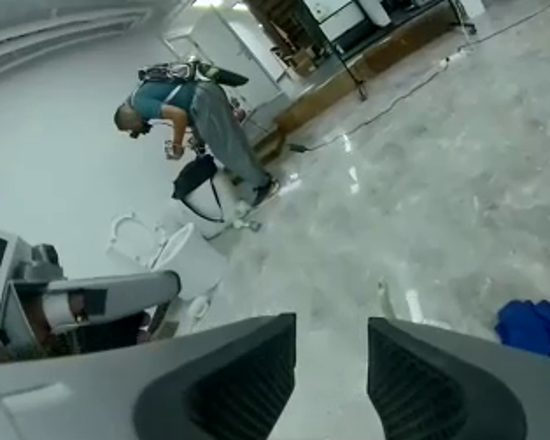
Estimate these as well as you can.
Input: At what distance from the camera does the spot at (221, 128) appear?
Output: 195.6 cm
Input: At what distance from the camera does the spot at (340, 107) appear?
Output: 261.4 cm
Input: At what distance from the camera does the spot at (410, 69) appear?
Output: 202.1 cm
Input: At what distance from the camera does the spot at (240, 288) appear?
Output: 166.5 cm
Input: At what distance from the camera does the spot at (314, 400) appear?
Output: 83.7 cm
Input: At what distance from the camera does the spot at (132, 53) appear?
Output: 314.1 cm
